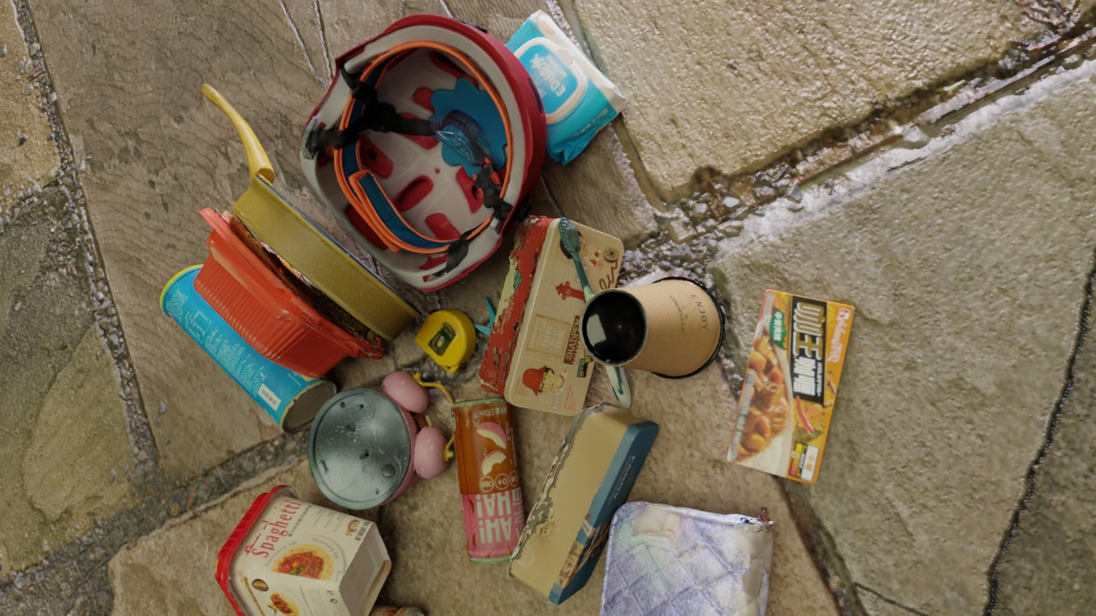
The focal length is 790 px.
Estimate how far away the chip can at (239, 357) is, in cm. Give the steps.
Edge pixels: (166, 283), (316, 415)
Physical span parallel to the image plane ≈ 21.3 cm
Span in the image = sqrt((316 - 166)^2 + (415 - 283)^2) = 200 px
Depth = focal length * physical span / span in the image = 790 * 21.3 / 200 = 84.1 cm
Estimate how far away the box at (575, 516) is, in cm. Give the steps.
Edge pixels: (623, 408), (537, 591)
Physical span parallel to the image plane ≈ 17.7 cm
Span in the image = sqrt((623 - 537)^2 + (591 - 408)^2) = 202 px
Depth = focal length * physical span / span in the image = 790 * 17.7 / 202 = 69.2 cm
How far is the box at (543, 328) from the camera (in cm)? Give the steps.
Edge pixels: (576, 223), (525, 409)
Physical span parallel to the image plane ≈ 17.6 cm
Span in the image = sqrt((576 - 525)^2 + (409 - 223)^2) = 193 px
Depth = focal length * physical span / span in the image = 790 * 17.6 / 193 = 72.0 cm
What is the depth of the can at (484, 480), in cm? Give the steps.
Edge pixels: (480, 399), (501, 562)
Physical span parallel to the image plane ≈ 15.3 cm
Span in the image = sqrt((501 - 480)^2 + (562 - 399)^2) = 164 px
Depth = focal length * physical span / span in the image = 790 * 15.3 / 164 = 73.7 cm
